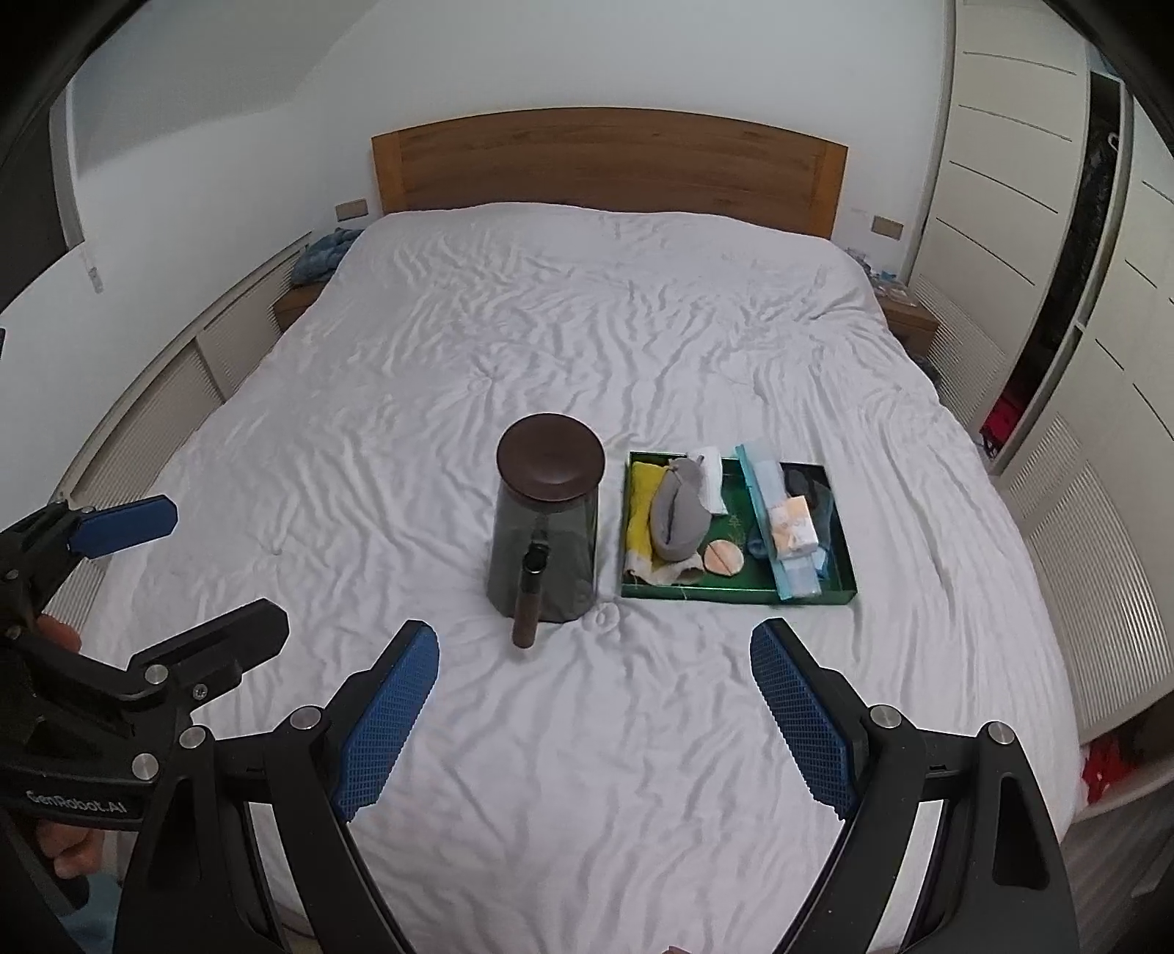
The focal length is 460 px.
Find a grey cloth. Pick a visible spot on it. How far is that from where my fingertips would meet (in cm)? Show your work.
Where the fingertips would meet: at (600, 622), depth: about 12.9 cm
Grey cloth: at (679, 518), depth: about 59.1 cm
Ahead = object depth - fingertip depth = 59.1 - 12.9 = 46.2 cm
Right of the fingertips: about 10.7 cm
Down from the fingertips: about -0.9 cm
Total distance = sqrt(ahead^2 + right^2 + down^2) = sqrt(46.2^2 + 10.7^2 + (-0.9)^2) = 47.4 cm
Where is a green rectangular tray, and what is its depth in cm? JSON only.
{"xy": [752, 584], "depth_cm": 56.1}
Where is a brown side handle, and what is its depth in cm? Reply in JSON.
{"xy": [536, 558], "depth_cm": 43.0}
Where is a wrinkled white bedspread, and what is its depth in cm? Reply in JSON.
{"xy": [601, 789], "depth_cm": 40.5}
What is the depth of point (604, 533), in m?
0.617
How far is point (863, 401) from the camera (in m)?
0.820
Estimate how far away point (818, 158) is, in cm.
124.0
